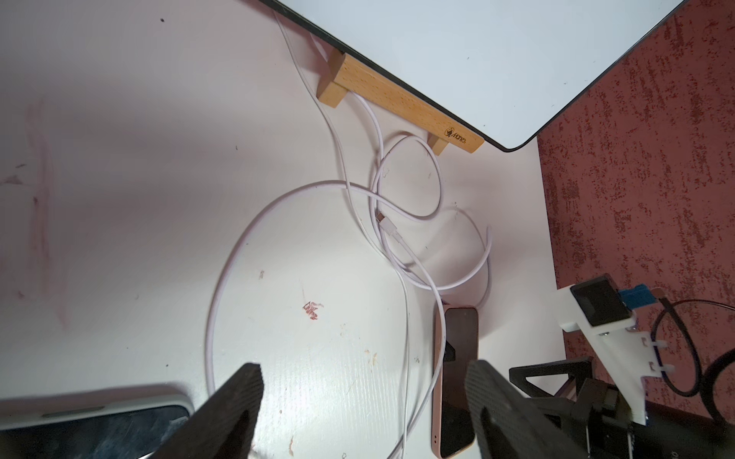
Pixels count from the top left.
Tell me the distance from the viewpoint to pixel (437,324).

Somewhere near 11.7 in.

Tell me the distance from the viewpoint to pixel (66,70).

Somewhere near 5.6 in.

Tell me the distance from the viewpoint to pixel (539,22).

Somewhere near 8.6 in.

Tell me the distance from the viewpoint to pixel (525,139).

Somewhere near 13.3 in.

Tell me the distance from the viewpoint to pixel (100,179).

Somewhere near 5.7 in.

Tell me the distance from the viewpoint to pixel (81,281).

Somewhere near 5.4 in.

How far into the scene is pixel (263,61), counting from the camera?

8.3 in.

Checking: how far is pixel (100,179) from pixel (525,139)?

It comes to 16.4 in.

